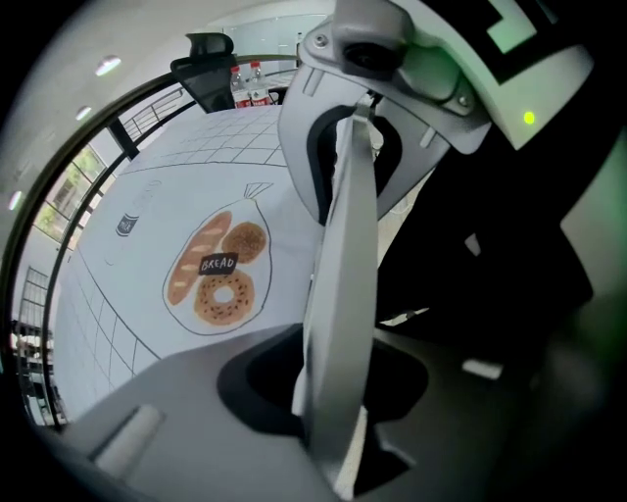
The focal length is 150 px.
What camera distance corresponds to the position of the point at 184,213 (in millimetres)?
169

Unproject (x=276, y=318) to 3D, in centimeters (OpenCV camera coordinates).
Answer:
(-3.6, 6.1, 12.4)

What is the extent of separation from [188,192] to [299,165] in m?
0.221

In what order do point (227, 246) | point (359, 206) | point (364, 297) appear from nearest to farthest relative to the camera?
point (364, 297) → point (359, 206) → point (227, 246)

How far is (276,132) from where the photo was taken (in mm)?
268

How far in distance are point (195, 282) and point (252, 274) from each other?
0.220 feet

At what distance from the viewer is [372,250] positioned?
67 mm

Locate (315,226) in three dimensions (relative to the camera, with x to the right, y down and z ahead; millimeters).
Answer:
(0, -28, 167)

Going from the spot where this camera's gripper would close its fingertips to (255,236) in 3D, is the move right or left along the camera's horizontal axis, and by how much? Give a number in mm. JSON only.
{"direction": "left", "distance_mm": 76}

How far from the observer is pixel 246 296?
0.427 ft

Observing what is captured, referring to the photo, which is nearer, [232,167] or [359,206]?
[359,206]

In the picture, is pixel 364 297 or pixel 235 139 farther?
pixel 235 139

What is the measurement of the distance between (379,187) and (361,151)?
0.144 ft

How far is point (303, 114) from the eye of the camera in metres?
0.063

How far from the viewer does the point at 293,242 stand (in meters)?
0.157

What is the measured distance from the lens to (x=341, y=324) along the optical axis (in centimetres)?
5.3

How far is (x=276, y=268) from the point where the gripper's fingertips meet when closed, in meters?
0.069

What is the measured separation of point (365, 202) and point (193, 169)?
1.056ft

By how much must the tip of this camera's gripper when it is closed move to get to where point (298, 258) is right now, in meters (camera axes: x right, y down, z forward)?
(-0.026, -0.046, 0.040)

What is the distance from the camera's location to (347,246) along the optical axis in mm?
68

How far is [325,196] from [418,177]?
6.5 centimetres

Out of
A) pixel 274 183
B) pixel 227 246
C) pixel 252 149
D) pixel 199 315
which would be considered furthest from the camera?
pixel 252 149

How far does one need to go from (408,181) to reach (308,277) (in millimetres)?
115

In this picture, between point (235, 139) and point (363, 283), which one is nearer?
point (363, 283)

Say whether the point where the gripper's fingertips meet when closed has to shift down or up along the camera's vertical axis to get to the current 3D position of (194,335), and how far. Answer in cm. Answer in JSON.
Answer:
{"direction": "down", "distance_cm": 3.0}

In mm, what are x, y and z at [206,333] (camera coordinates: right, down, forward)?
(-105, 79, 111)

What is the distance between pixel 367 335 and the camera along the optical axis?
50 millimetres
